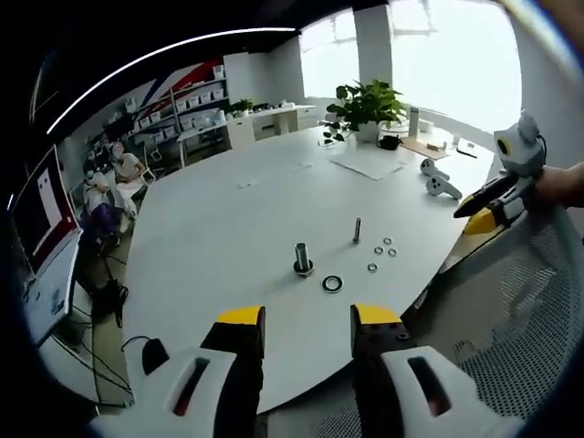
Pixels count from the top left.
What is the depth value of point x=301, y=87?
3.842 m
Which is farther away in this picture, point x=450, y=243 or point x=412, y=122?
Point x=412, y=122
Which sits further from the lens, point x=190, y=103 or point x=279, y=200?
Point x=190, y=103
Depth estimate for point x=297, y=352, please.
0.234 m
Camera-to-point x=350, y=118 range?
0.874 m
What distance is there between point x=350, y=118 and point x=450, y=243?
0.786 m
